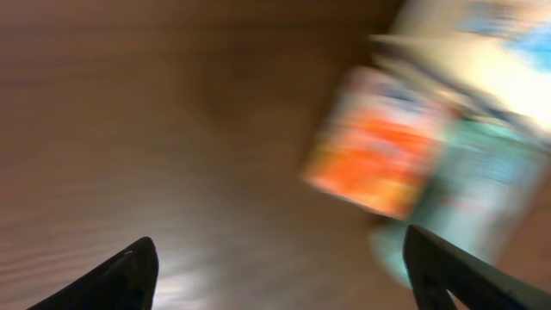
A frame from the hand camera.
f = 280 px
### Which lies at a shorter distance from the camera: the point at (222, 139) or the point at (486, 244)?
The point at (222, 139).

### the depth at the point at (258, 87)?
6.8 inches.

### Are the camera and the point at (204, 264) separated by more than 4 inches? Reply YES or NO.
YES.

### Tell me the distance from the camera to the point at (341, 248).
7.6 inches.

### Looking at this photo, what's the depth of the point at (24, 51)?
6.0 inches.

### The point at (284, 49) closer than 9 inches to the lens? Reply YES or NO.
YES.

